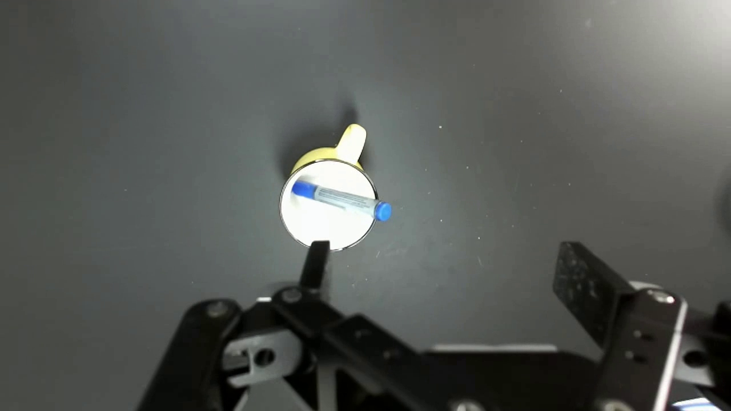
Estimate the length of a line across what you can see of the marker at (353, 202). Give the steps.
Actual size ≈ 9.8 cm
Endpoints: (294, 183), (390, 214)
Apparent size = √((390 − 294)² + (214 − 183)²) = 101 px
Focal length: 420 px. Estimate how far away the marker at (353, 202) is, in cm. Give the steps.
Distance from the camera = focal length × actual size / apparent size = 420 × 9.8 / 101 = 40.8 cm
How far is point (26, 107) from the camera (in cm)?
42.2
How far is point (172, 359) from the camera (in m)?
0.09
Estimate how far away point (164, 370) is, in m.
0.09
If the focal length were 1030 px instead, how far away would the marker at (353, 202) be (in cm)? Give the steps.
Distance from the camera = focal length × actual size / apparent size = 1030 × 9.8 / 101 = 99.9 cm
